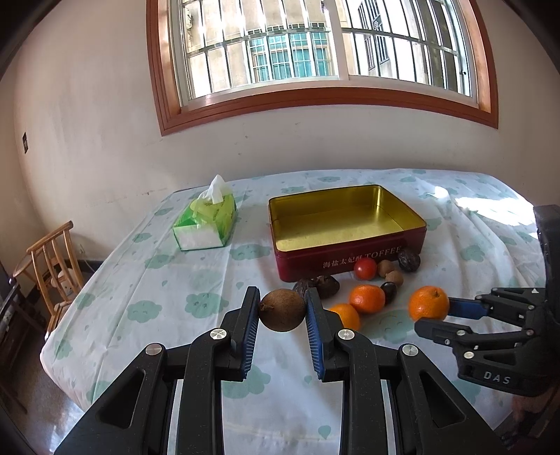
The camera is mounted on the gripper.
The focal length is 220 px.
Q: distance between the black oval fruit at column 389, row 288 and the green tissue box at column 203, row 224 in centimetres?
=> 30.4cm
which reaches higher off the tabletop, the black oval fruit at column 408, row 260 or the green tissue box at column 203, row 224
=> the green tissue box
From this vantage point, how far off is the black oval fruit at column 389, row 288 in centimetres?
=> 22.7cm
